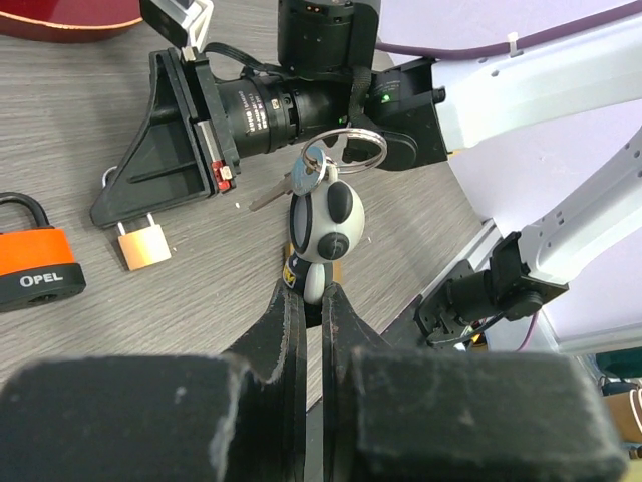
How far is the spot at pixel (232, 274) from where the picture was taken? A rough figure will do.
34 centimetres

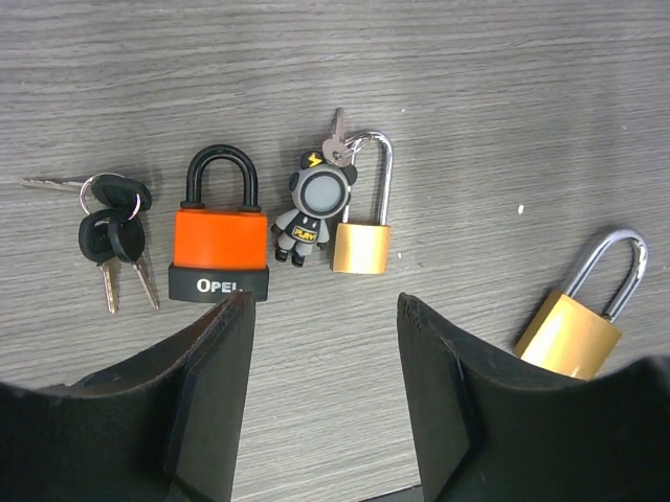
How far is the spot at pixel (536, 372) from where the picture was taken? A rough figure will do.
8 centimetres

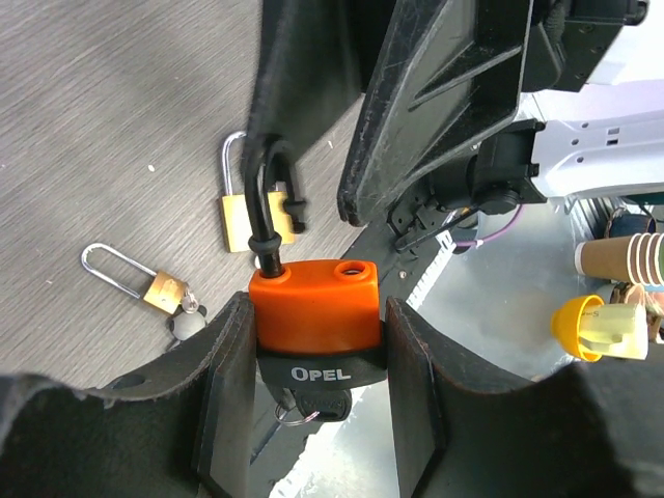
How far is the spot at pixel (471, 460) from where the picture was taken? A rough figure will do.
6 centimetres

